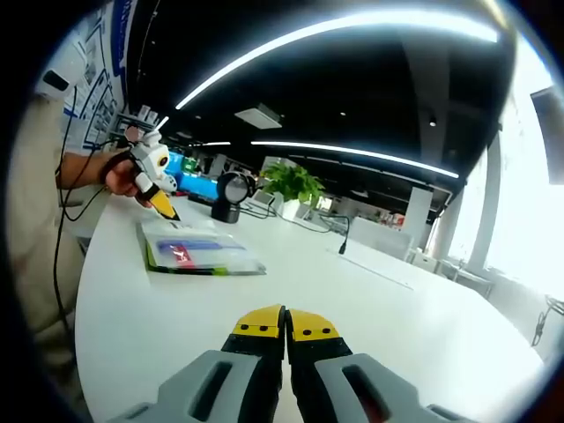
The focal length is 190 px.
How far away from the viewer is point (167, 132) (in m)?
4.704

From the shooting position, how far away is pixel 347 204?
5118mm

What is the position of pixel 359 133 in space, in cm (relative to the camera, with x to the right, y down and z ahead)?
(138.3, -173.9, 340.9)

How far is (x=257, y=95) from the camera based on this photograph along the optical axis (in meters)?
3.204

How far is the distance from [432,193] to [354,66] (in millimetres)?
4293

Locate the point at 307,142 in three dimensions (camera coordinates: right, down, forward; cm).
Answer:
(36.9, -184.7, 431.5)

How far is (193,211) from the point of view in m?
0.462

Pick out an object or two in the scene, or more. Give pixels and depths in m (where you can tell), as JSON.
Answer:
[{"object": "cable", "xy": [344, 240]}, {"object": "green plant", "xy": [291, 185], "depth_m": 0.982}, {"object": "bare table", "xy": [397, 335], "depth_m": 0.170}]

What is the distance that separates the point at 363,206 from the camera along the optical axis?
5005 mm

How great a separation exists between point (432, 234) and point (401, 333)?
566.6cm

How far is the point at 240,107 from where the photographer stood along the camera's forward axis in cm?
384.8

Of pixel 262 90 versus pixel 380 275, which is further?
pixel 262 90

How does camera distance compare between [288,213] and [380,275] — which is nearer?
[380,275]

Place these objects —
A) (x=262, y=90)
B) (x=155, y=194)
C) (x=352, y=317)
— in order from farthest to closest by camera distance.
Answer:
(x=262, y=90), (x=155, y=194), (x=352, y=317)

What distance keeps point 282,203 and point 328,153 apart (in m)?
4.216

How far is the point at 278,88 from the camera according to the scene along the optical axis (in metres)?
2.836

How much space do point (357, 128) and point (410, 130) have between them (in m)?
1.082

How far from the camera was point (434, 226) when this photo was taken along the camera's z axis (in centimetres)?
431.0
